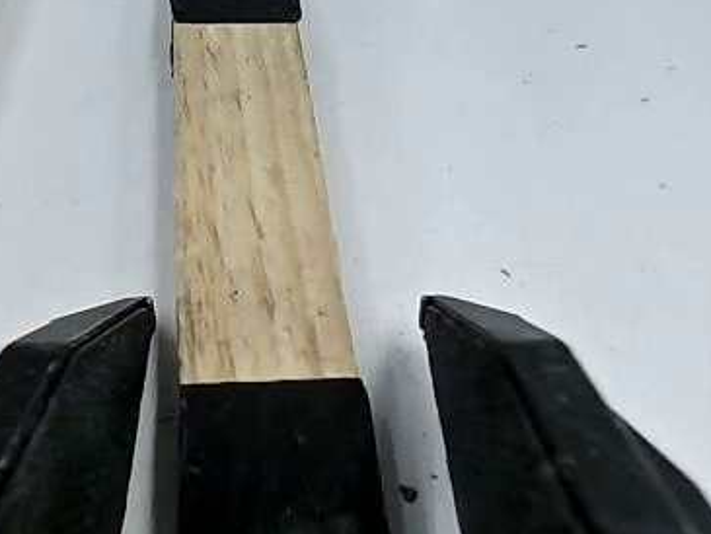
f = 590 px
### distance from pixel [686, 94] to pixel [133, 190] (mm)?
Approx. 123 mm

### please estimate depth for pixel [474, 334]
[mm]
Approx. 78 mm

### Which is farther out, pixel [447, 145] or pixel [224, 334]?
Pixel [447, 145]

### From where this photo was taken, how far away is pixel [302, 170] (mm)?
Approx. 103 mm

